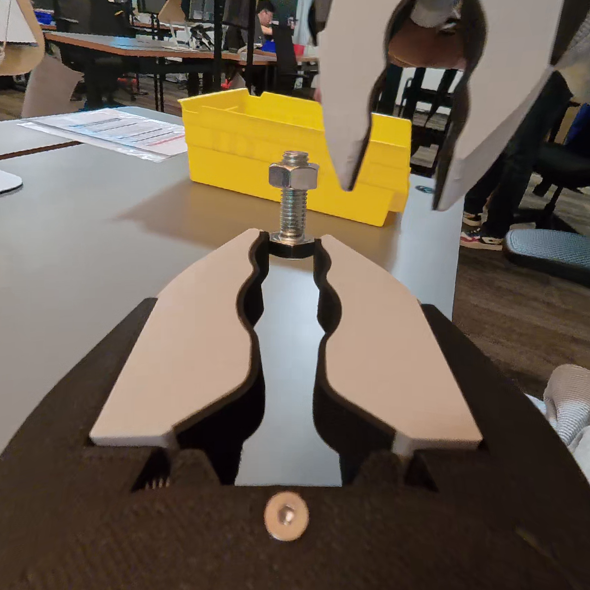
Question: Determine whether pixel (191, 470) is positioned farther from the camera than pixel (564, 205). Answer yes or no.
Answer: No.

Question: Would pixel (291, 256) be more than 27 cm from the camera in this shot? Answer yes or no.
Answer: No.

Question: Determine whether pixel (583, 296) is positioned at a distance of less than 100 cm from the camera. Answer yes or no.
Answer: No.

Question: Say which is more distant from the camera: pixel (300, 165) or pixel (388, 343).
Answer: Pixel (300, 165).

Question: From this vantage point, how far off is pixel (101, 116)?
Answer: 71.9 cm.

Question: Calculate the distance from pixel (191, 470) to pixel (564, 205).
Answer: 379.9 cm.

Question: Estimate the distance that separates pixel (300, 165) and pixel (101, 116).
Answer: 78.2 cm.

